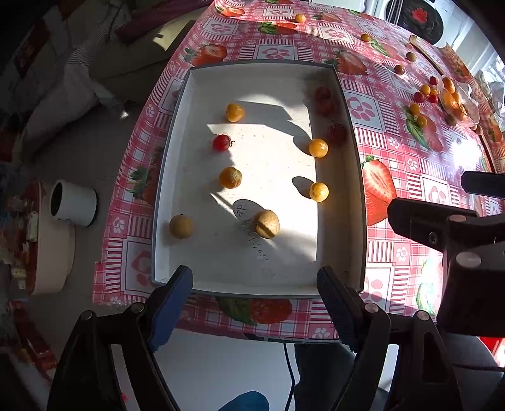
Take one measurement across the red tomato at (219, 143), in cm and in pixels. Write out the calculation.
Physical span ≈ 2.3 cm
Edges: (212, 143), (232, 143)
Span in the image = 232 - 212 = 20 px
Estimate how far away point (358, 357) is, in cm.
4.5
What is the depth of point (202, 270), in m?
0.203
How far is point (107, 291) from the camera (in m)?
0.163
